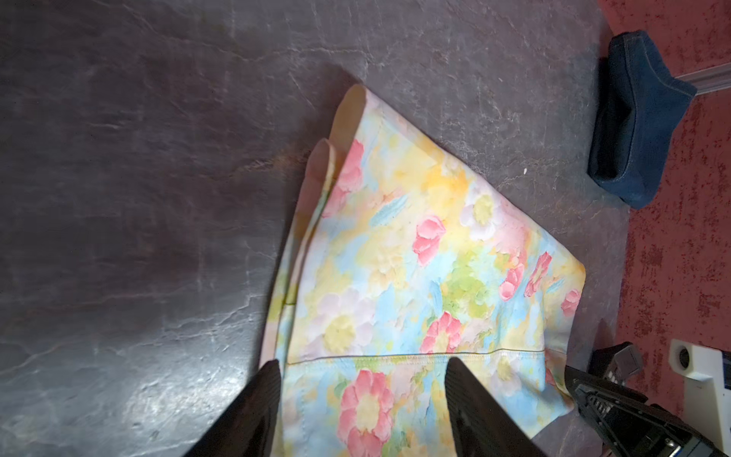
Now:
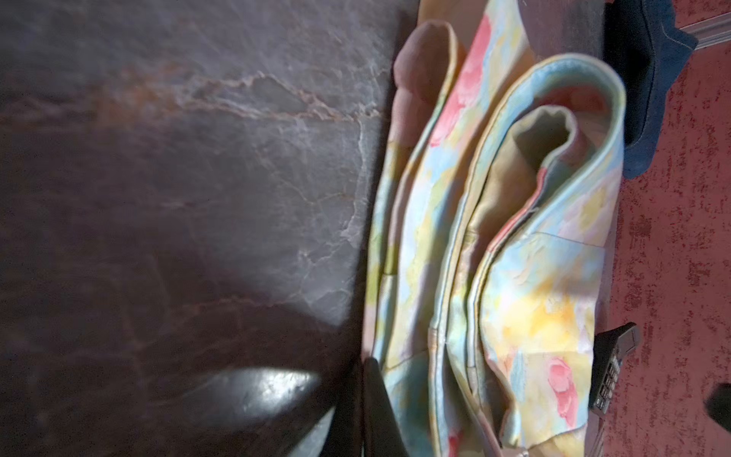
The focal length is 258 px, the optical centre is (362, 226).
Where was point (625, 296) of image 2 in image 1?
[636, 322]
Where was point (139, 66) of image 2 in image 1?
[287, 145]
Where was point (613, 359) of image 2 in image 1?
[610, 373]
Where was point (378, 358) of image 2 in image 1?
moved
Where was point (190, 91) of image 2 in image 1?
[302, 153]
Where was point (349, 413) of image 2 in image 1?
on the gripper
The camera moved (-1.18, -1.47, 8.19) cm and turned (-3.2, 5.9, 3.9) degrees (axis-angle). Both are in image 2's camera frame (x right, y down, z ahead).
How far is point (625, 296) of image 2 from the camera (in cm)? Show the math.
Match in image 1: (636, 322)
Lens distortion: small
Without the rotation = (636, 322) rotated by (3.2, -5.9, -3.9) degrees = (586, 282)
Disparity in x = 586 - 625 = -39 px
Pixels from centre = 586 - 362 = 224 px
Depth = (focal length * move right - pixels from centre * move ahead) / disparity = (258 * (-1.18) - 224 * 8.19) / (-39) = (-304.44 - 1834.56) / (-39) = -2139 / (-39) = 54.8 cm
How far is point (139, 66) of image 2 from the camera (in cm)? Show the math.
Match in image 1: (287, 145)
Lens distortion: small, but non-square pixels can throw off triangulation
Depth by eye ~ 5.5 cm
